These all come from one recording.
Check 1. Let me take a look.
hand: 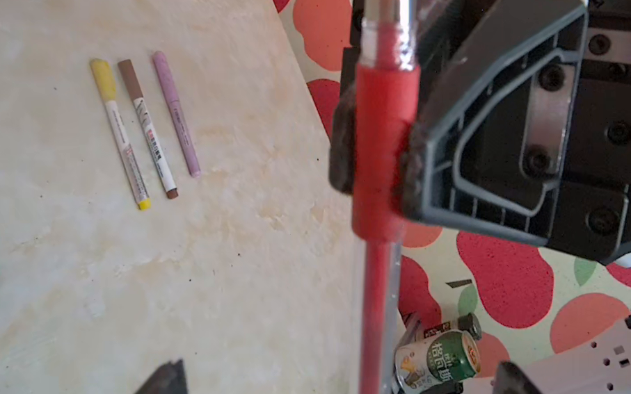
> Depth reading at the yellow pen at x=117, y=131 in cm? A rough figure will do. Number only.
44
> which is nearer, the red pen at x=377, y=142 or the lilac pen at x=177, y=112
red pen
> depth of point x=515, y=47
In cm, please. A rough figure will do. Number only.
10
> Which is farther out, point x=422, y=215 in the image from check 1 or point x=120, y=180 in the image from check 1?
point x=120, y=180 in the image from check 1
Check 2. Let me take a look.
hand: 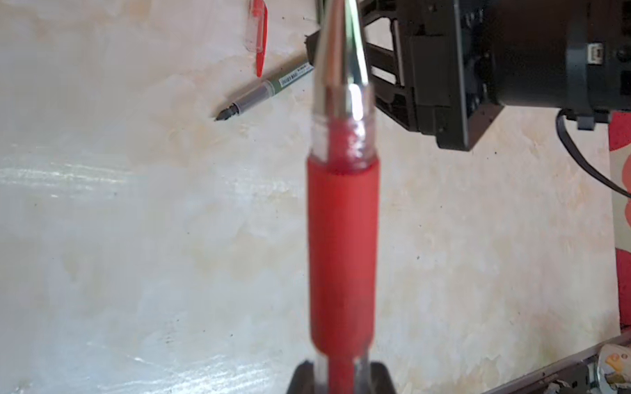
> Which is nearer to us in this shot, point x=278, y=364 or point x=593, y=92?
point x=593, y=92
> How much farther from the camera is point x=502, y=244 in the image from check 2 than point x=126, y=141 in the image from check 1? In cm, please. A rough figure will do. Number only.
8
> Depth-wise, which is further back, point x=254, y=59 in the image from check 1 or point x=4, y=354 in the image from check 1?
point x=254, y=59 in the image from check 1
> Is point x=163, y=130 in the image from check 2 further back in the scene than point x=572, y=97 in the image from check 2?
yes
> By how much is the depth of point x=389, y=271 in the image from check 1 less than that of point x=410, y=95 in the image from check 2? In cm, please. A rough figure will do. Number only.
10
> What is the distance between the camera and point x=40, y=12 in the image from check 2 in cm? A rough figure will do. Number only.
24
